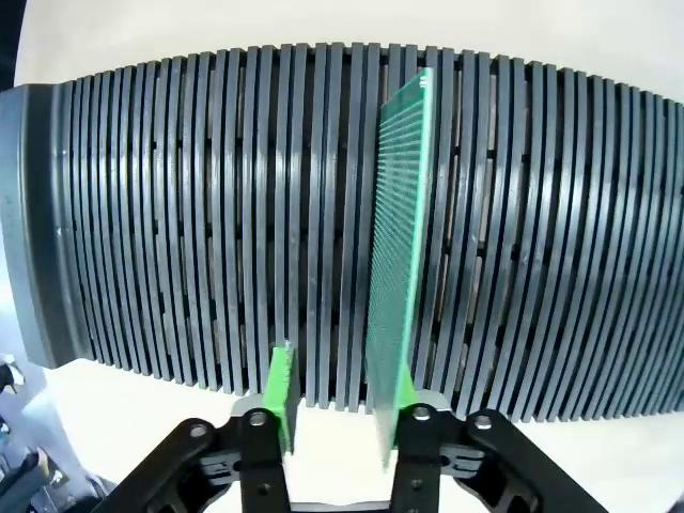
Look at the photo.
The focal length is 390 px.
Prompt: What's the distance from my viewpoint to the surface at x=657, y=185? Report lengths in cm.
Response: 13.9 centimeters

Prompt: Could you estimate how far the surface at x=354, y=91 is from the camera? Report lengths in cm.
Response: 15.3 centimeters

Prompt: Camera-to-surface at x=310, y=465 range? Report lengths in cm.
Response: 22.1 centimeters

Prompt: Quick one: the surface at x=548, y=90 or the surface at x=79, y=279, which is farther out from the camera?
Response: the surface at x=79, y=279

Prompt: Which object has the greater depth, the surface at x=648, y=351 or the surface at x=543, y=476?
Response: the surface at x=648, y=351

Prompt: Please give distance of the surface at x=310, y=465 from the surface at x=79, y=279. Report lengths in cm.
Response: 18.4 centimeters

